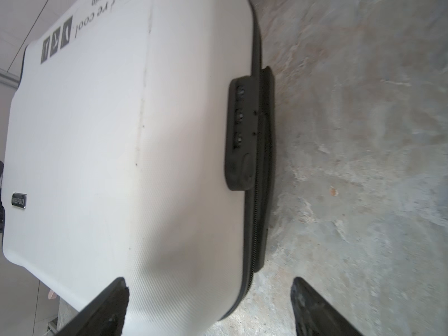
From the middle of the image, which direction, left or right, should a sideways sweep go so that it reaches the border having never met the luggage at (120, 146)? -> Right
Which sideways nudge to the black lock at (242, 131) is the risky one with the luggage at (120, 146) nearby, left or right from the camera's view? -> Left
